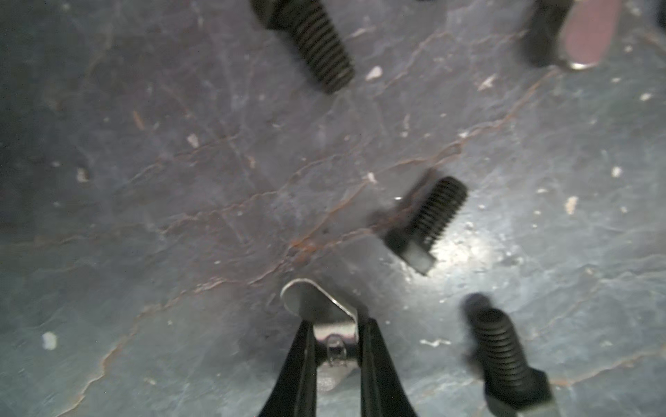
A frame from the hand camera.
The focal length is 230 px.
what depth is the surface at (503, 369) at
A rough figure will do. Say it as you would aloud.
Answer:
three inches
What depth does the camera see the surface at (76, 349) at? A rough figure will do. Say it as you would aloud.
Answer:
four inches
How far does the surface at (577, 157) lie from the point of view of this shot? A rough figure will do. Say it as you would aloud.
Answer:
three inches
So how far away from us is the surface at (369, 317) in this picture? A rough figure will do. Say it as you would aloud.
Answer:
four inches
